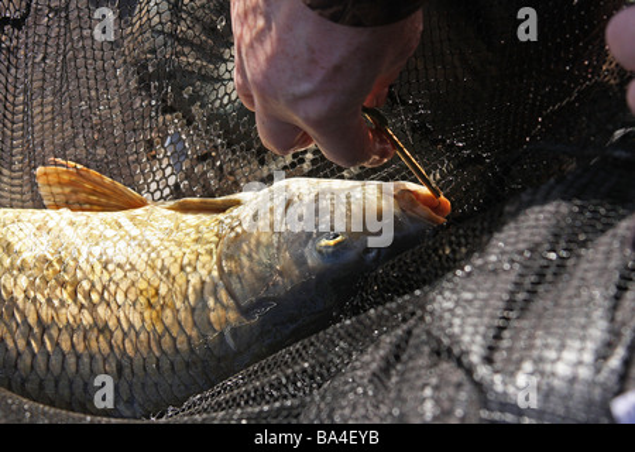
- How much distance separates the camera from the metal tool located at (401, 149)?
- Looks like 549 mm.
